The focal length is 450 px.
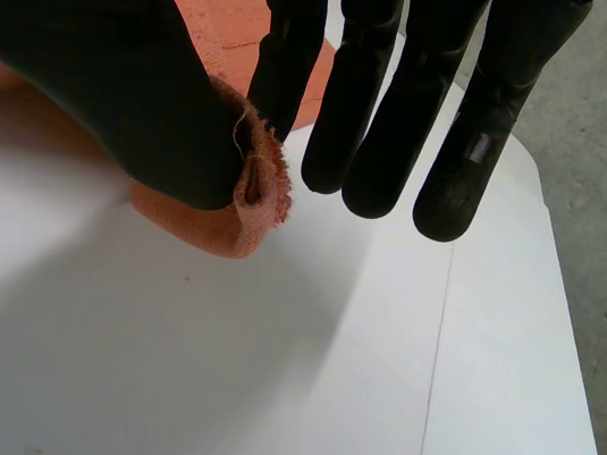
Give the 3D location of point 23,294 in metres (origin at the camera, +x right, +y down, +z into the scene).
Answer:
(-0.087, 0.021, 0.138)

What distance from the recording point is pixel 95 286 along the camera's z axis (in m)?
0.153

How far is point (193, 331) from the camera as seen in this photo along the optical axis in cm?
16.3

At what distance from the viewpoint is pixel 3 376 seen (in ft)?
0.403

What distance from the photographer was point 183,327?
0.532 ft

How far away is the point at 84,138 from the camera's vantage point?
187 millimetres

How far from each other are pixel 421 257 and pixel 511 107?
0.574 ft

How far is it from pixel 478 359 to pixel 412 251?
73mm

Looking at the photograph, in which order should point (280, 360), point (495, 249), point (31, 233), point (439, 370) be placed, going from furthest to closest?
point (495, 249) → point (439, 370) → point (280, 360) → point (31, 233)

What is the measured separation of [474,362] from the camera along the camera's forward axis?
0.248 meters

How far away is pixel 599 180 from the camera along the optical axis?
2.117 feet

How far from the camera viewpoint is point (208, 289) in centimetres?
17.8

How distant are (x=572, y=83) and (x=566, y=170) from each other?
0.421ft

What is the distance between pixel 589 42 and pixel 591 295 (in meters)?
0.410

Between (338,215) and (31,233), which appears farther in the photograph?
(338,215)

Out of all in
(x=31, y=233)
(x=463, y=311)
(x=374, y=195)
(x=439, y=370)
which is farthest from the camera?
(x=463, y=311)

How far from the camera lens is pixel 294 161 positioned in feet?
0.881

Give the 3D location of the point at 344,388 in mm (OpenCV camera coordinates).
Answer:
(17, 67, 186)

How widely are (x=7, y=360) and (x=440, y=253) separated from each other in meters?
0.249

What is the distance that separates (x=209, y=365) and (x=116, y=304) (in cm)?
3.9

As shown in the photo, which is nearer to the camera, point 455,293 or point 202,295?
point 202,295

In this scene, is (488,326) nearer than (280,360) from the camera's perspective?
No

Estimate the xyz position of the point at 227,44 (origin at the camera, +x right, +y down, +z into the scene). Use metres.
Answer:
(-0.052, -0.124, 0.303)
